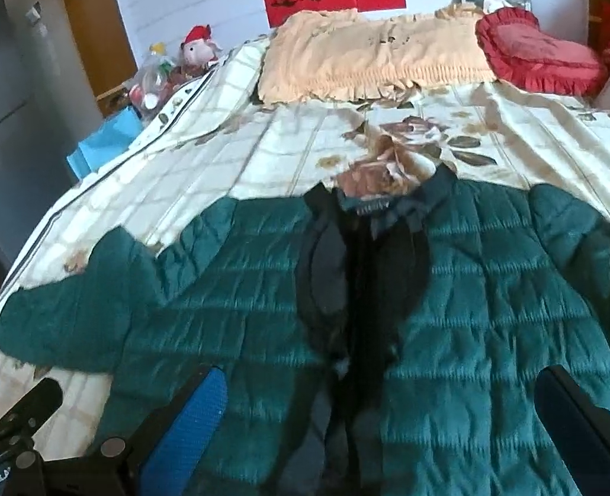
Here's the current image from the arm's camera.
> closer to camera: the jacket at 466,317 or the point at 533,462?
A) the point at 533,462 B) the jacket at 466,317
A)
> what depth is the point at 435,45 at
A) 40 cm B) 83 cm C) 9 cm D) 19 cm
B)
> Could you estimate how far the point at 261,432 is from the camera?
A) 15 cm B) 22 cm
B)
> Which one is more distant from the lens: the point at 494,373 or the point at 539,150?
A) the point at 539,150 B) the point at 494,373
A)
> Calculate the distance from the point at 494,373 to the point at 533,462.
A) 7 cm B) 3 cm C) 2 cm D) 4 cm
A)
